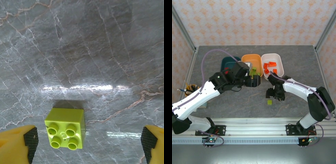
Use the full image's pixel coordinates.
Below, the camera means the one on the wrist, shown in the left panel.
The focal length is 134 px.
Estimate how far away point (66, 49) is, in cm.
10.4
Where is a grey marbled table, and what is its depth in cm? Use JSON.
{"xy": [114, 51], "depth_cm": 10.0}
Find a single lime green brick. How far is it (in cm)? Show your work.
Position in the image: (65, 128)
Edges: (64, 147), (66, 108)
Apparent size = sqrt((66 - 64)^2 + (147 - 108)^2) = 39 px
Physical size: about 3.6 cm
Depth = focal length * physical size / apparent size = 134 * 3.6 / 39 = 12.4 cm
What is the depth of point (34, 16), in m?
0.097
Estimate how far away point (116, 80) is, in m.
0.110
